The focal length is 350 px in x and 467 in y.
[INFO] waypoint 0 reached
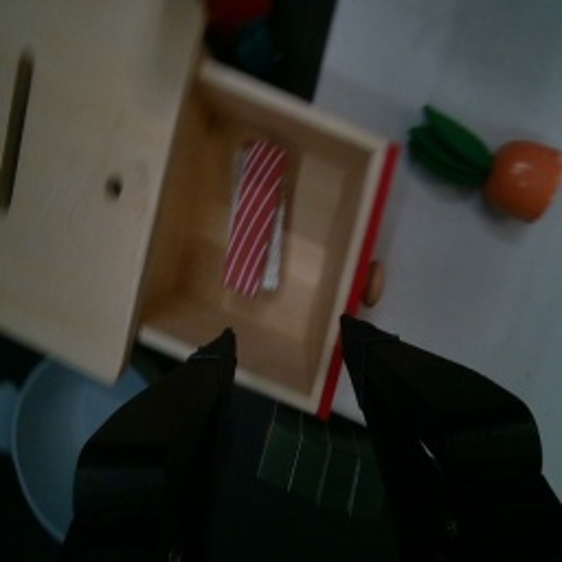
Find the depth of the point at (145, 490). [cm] 6.9 centimeters
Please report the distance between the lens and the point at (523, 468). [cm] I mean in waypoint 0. 7.2 centimeters
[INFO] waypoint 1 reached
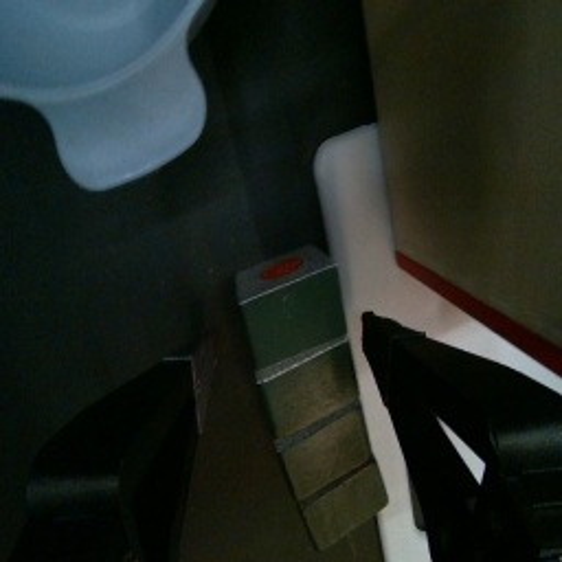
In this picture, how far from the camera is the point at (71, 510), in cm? 6.8 centimeters
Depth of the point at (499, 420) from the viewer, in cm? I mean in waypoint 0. 7.3 centimeters
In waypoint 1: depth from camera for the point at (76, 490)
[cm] 6.8 centimeters
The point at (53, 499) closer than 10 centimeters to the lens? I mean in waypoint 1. yes
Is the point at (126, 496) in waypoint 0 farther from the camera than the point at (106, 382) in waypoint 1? no
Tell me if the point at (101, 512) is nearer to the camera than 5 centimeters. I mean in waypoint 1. no
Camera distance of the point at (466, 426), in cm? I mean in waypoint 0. 7.2 centimeters
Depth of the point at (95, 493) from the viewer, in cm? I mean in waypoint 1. 6.8 centimeters
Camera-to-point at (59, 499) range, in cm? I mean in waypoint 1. 6.8 centimeters
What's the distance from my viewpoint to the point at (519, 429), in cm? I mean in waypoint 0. 7.2 centimeters
